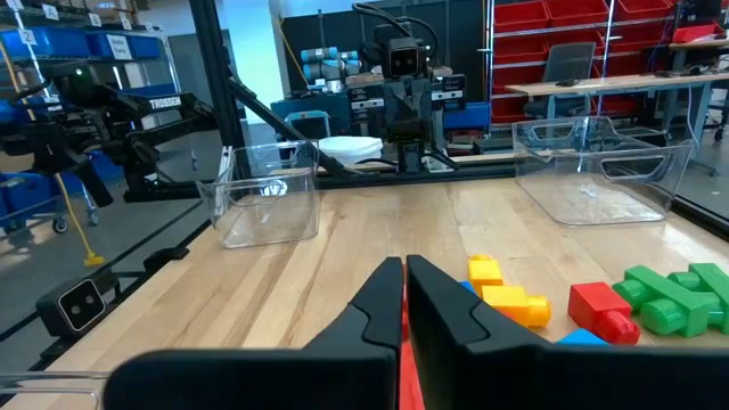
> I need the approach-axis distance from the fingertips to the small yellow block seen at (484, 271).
0.231 m.
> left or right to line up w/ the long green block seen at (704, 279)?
Right.
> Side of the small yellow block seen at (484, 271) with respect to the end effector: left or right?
Right.
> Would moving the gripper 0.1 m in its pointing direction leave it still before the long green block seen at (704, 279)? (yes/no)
Yes.
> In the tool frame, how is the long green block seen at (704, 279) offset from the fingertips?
Right: 0.293 m, down: 0.121 m and forward: 0.189 m.
